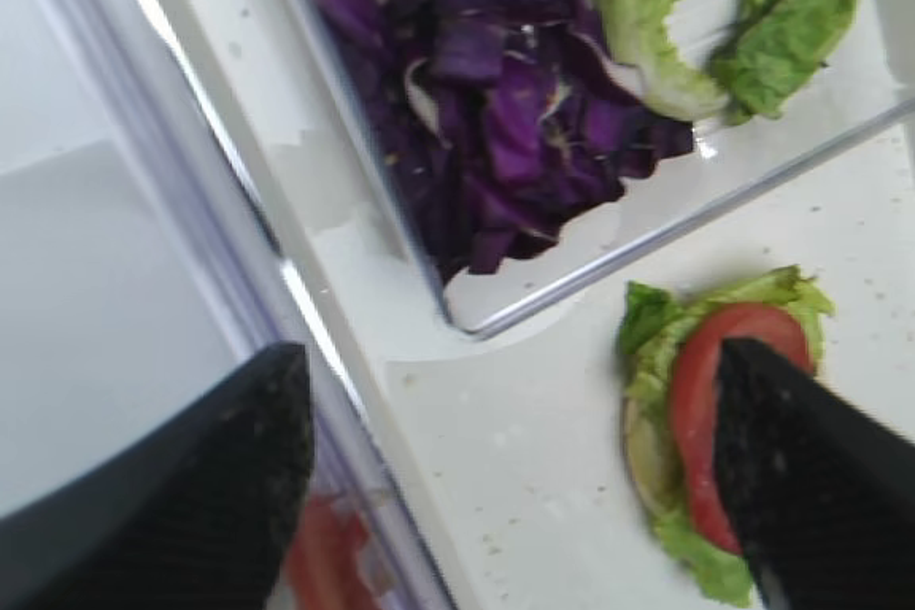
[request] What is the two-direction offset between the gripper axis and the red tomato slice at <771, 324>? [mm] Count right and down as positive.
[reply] 89, 61
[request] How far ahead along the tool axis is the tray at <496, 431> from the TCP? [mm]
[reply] 118
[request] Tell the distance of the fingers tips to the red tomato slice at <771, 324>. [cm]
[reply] 17
